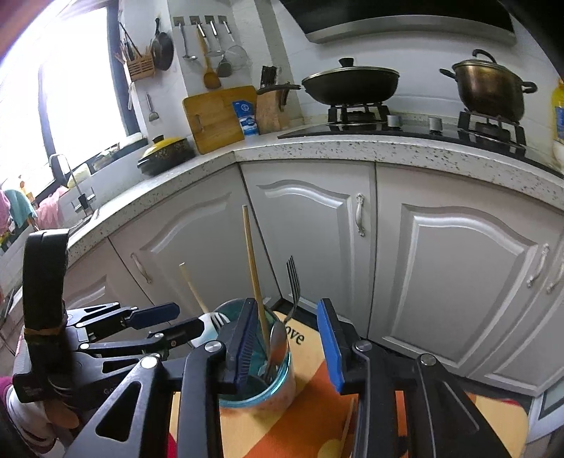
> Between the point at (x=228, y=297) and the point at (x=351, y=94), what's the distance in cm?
81.4 centimeters
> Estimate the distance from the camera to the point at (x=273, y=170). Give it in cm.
58.3 centimeters
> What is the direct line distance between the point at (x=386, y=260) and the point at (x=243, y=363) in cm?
50.9 centimeters
